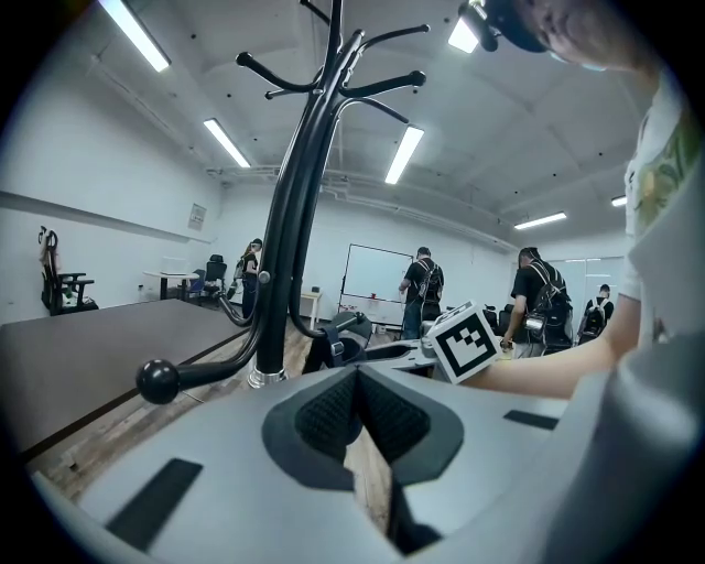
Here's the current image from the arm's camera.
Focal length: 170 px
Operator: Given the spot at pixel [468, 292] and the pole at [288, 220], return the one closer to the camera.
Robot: pole at [288, 220]
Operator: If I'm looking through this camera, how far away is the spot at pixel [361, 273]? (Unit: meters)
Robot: 2.942
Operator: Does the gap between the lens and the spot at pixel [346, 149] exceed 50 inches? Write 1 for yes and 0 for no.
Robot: 1
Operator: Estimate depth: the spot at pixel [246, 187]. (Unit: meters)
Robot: 3.704
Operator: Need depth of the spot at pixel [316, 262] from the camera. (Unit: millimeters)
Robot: 3688
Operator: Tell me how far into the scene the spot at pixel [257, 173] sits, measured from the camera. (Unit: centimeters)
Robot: 313.3
